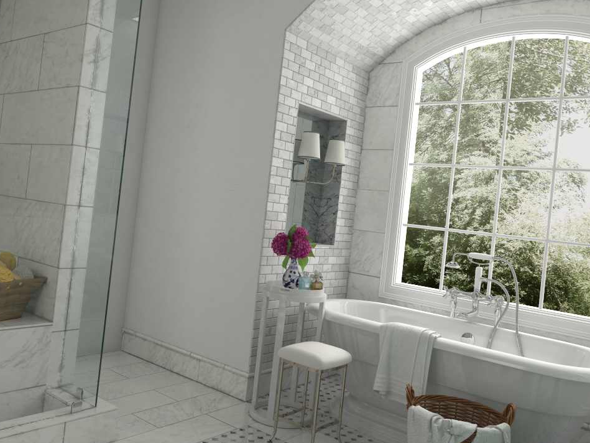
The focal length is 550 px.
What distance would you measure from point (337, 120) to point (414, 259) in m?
5.84

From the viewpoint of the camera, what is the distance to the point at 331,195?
482 cm

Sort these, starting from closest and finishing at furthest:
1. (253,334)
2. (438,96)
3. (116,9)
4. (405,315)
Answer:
(116,9)
(253,334)
(405,315)
(438,96)

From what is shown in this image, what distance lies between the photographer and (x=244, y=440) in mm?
3410

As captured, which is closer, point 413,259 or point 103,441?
point 103,441

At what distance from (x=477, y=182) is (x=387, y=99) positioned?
5.20 metres

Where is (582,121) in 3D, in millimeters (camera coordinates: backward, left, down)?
(-8510, -4450, -1544)

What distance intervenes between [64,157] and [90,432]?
151cm

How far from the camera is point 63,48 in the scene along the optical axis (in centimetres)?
278

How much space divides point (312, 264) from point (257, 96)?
1.43 m

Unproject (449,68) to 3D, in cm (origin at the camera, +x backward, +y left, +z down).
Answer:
(-987, -279, -276)

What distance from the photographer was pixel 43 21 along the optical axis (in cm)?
269

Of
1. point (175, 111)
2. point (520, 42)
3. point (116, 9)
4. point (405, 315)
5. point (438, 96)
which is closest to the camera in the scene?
point (116, 9)

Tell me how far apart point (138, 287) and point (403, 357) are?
257 cm

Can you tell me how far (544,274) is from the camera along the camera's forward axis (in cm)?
402

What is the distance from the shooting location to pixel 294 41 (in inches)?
161

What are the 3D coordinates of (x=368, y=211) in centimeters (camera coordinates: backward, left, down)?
(-490, -66, -9)

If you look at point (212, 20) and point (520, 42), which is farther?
point (520, 42)

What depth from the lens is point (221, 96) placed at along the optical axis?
4398 millimetres

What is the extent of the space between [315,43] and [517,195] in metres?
5.99

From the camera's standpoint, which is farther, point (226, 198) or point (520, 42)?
point (520, 42)

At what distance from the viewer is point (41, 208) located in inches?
110

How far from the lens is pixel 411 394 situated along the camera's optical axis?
292cm
